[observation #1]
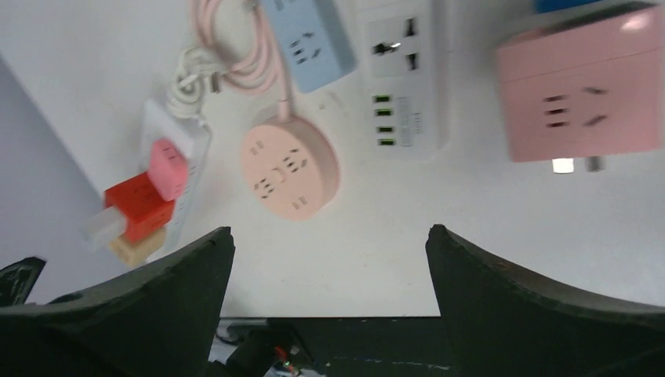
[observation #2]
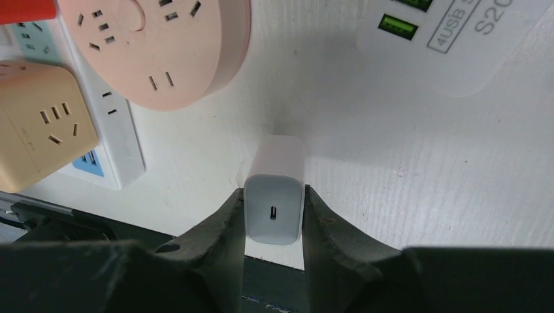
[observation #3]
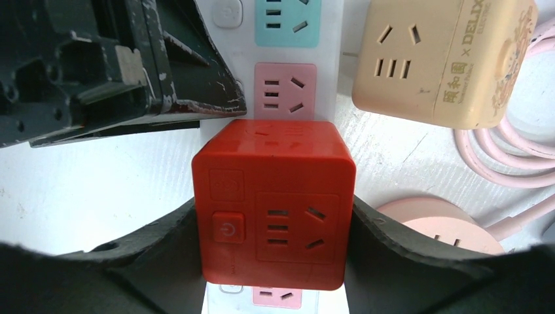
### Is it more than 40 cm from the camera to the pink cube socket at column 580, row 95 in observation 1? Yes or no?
No

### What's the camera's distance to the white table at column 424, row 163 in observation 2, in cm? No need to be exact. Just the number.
15

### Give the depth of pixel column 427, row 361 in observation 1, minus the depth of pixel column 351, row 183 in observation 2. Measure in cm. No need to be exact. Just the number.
20

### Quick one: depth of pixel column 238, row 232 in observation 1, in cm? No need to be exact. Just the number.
46

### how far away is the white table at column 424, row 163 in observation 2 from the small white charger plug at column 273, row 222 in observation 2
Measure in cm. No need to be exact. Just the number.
9

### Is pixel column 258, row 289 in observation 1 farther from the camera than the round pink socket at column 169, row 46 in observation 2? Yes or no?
Yes

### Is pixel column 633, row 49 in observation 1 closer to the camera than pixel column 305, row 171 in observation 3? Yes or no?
No

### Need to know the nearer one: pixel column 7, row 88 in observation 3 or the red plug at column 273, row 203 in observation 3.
pixel column 7, row 88 in observation 3

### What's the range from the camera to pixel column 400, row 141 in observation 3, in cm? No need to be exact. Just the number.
19

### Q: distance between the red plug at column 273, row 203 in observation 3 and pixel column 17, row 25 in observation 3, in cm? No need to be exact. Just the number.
8

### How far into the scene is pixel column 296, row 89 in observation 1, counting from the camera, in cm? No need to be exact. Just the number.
30

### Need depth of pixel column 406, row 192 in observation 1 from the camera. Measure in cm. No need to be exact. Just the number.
29

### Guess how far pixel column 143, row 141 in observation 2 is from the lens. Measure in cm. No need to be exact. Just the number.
23

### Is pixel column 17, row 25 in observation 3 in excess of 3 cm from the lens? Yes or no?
Yes

